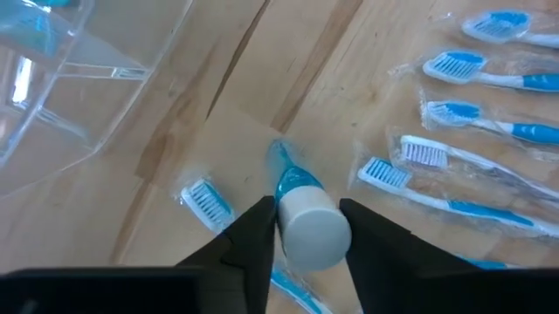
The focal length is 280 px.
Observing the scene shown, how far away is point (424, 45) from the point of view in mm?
164

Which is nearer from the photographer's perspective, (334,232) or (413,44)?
(334,232)

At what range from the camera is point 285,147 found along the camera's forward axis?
173 mm

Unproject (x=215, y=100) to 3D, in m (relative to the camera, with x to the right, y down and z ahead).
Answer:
(-0.038, -0.034, 0.161)

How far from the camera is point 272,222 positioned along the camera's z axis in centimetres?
9.2

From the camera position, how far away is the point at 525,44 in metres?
0.168

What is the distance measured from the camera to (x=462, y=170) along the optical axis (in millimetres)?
186

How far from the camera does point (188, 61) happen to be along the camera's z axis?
0.154 meters

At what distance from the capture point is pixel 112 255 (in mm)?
180

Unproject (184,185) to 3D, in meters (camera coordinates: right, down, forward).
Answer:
(-0.059, 0.015, 0.172)

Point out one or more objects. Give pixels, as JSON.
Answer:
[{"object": "clear plastic holder", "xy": [52, 79]}]

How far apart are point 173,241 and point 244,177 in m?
0.063

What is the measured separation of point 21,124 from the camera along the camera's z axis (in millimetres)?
155

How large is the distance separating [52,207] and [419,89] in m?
0.233

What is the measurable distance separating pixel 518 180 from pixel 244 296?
0.214 m

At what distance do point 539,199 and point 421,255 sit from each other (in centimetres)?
20.1
